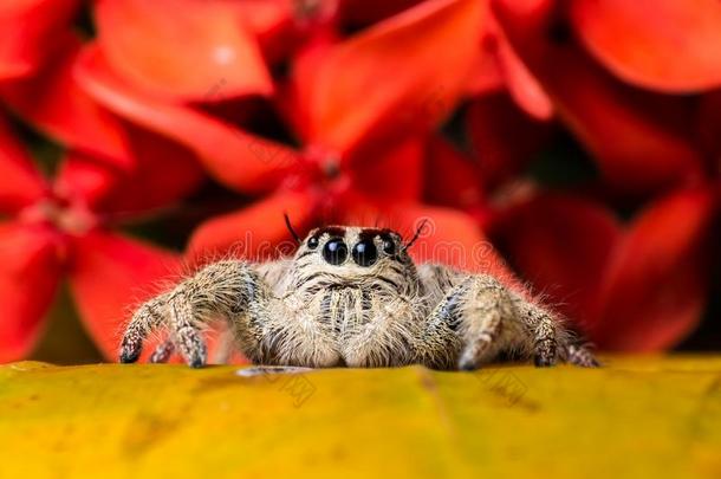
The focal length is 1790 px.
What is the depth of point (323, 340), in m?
0.074
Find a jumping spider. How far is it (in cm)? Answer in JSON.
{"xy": [351, 311], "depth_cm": 7.4}
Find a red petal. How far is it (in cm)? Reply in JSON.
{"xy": [192, 131], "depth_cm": 9.5}
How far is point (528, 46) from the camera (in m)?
0.099
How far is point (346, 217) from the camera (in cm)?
9.8
